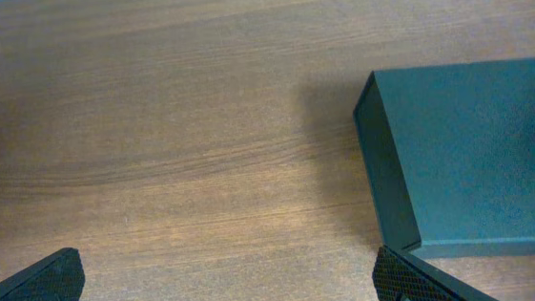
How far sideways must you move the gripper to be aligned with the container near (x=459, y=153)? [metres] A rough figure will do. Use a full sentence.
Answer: I need to move sideways to line up with the container near (x=459, y=153), and the move is 0.21 metres right.
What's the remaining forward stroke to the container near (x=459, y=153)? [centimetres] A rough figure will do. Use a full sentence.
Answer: Looking down the gripper's axis, the fingertips are behind the container near (x=459, y=153) by 18 centimetres.
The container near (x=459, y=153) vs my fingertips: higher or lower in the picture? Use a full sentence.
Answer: The container near (x=459, y=153) is higher in the picture.
